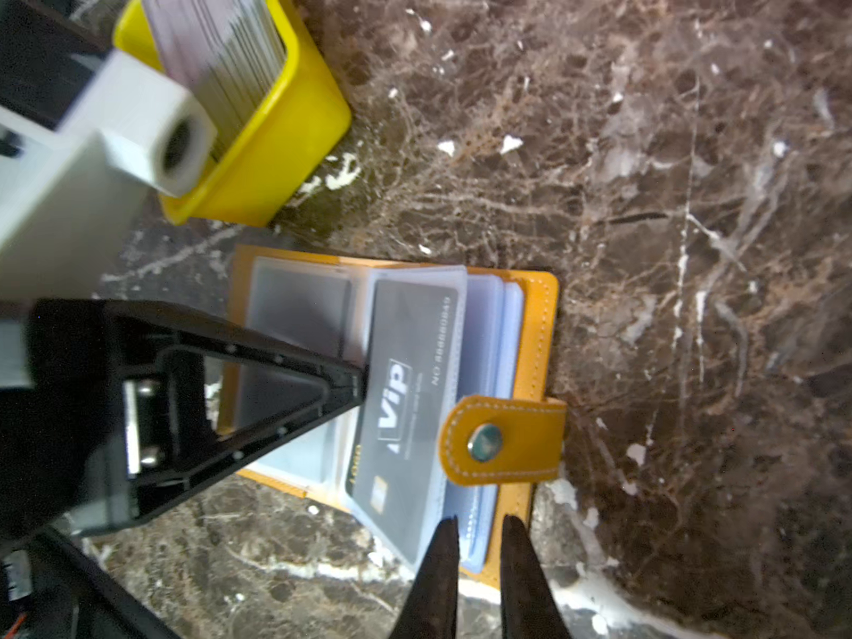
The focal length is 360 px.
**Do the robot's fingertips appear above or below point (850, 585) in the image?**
In the image, the robot's fingertips are above point (850, 585).

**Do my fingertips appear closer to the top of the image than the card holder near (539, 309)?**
No.

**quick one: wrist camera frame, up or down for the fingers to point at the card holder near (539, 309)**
Up.

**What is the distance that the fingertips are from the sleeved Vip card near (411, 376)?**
The sleeved Vip card near (411, 376) is 5.7 centimeters away.

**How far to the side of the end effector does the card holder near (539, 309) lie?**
2.3 centimeters to the right, more or less.

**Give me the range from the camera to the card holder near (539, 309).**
It's about 12.5 centimeters away.

